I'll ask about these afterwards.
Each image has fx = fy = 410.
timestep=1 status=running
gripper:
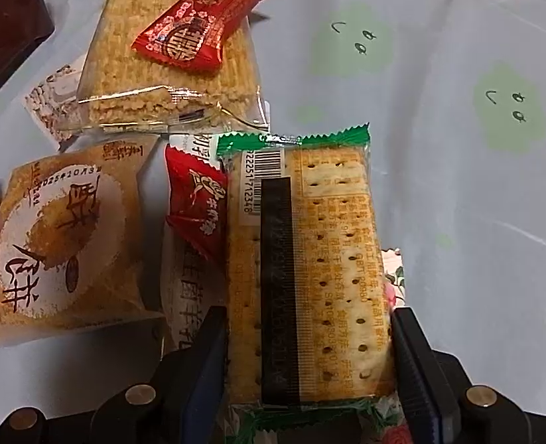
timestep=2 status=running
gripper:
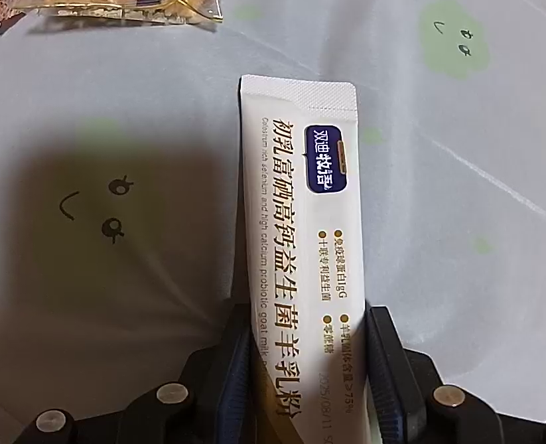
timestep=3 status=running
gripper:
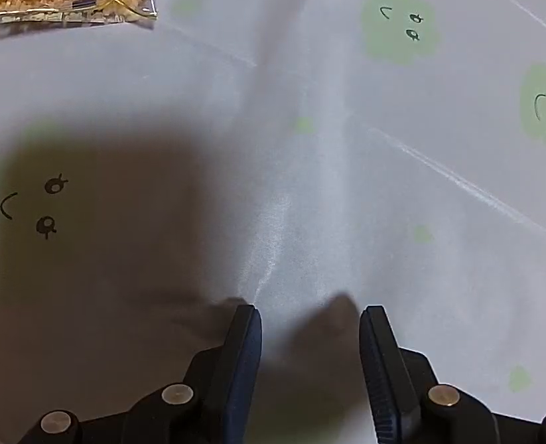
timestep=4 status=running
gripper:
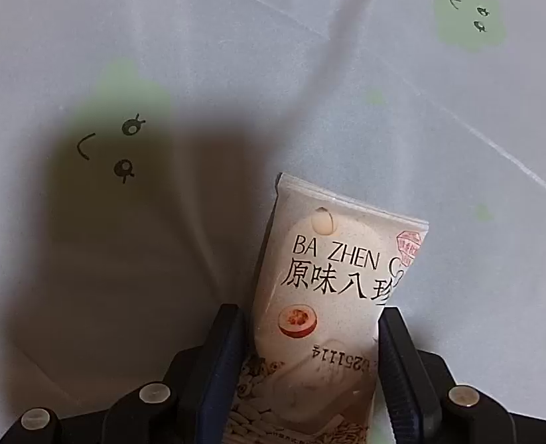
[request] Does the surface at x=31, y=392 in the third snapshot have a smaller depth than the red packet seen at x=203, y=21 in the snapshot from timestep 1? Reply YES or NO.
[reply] YES
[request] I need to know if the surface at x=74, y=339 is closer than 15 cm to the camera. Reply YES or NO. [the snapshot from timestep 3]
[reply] YES
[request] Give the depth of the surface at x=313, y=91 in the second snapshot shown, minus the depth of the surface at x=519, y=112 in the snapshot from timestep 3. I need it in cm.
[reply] -3 cm
